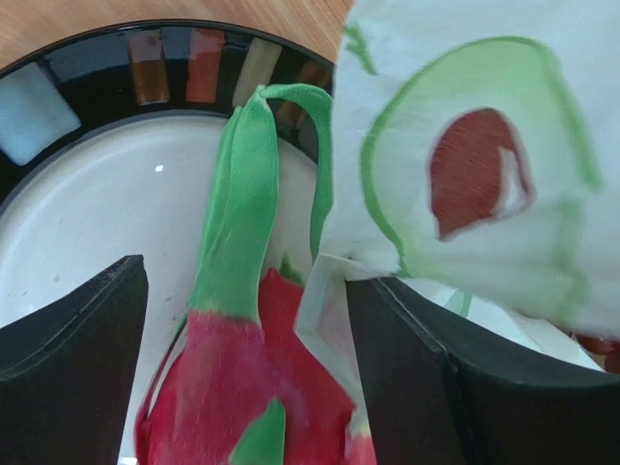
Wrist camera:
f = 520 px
In this picture, how far from the camera is the surface at (46, 95)?
Around 160 millimetres.
Compute the norm of the vector from the surface at (191, 28) to the surface at (185, 165).
It's about 51 millimetres.
Along the viewing direction, how far away is the surface at (191, 28)?
169 millimetres.
Please report the distance between the lens and the surface at (185, 165).
It's 196 millimetres away.
How far is the surface at (279, 63) from me, looking through this camera?
Approximately 185 millimetres.
How far from the camera would you say the surface at (87, 5) is?
It's 178 millimetres away.
Tell me whether the surface at (109, 88) is closer to the camera than the surface at (156, 240).
Yes
Measure the surface at (156, 240) to the surface at (279, 63), straight line.
Just about 82 millimetres.
